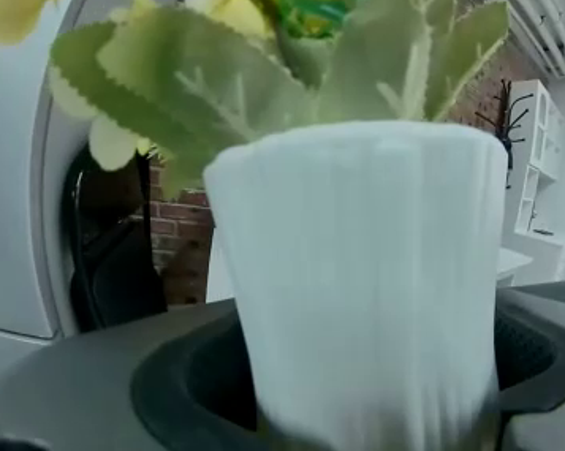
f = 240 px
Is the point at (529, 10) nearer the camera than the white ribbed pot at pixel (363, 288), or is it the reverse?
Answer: The white ribbed pot at pixel (363, 288)
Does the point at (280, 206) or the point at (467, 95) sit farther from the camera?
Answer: The point at (467, 95)
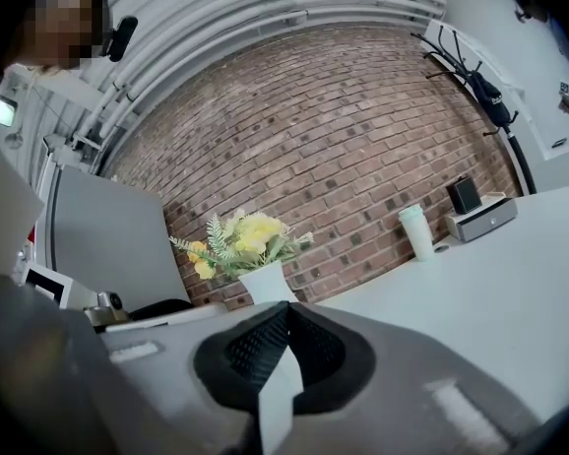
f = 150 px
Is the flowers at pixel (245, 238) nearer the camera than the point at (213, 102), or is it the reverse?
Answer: The flowers at pixel (245, 238)
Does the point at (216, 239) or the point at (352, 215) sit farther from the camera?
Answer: The point at (352, 215)
